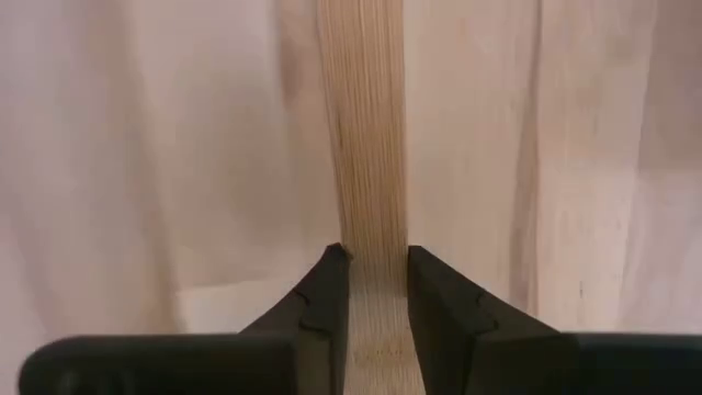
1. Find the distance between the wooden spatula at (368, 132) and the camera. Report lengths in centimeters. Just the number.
8.7
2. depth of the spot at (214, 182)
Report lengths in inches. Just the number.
4.6
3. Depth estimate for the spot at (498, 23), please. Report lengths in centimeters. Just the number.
11.8
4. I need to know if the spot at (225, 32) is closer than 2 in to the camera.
no
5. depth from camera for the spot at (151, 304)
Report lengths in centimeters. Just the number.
12.3
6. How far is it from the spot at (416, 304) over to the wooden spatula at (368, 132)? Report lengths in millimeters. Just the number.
45
